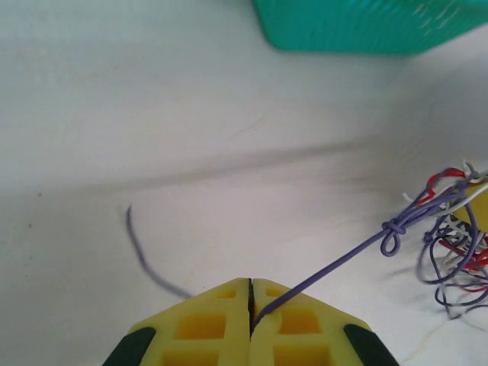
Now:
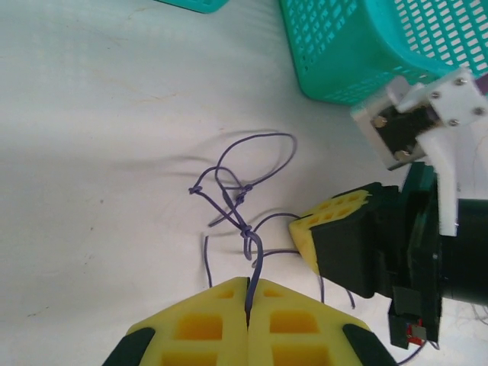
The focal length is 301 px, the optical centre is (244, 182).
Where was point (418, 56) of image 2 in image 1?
moved
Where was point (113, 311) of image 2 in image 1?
[63, 312]
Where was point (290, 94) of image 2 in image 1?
[256, 51]
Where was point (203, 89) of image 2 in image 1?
[149, 60]
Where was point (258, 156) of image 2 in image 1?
[223, 124]
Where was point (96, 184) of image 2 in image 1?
[31, 178]
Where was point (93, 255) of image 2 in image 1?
[34, 253]
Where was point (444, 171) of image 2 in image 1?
moved
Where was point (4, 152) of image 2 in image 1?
out of view
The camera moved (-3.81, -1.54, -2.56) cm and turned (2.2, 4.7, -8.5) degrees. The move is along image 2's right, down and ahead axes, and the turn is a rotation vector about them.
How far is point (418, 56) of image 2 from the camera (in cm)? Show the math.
Match in image 1: it moved, so can't triangulate
Depth by eye ≈ 18.8 cm
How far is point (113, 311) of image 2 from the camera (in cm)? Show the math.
Match in image 1: (63, 312)
Lens distortion: small
Without the rotation = (63, 312) rotated by (-2.2, -4.7, 8.5) degrees = (4, 302)
Shift in x = 4 − 113 = -109 px
Pixels from centre = 4 − 244 = -240 px
Depth = (focal length × move right − pixels from centre × move ahead) ÷ shift = (301 × (-3.81) − (-240) × (-2.56)) ÷ (-109) = (-1146.81 − 614.4) ÷ (-109) = -1761.21 ÷ (-109) = 16.2 cm
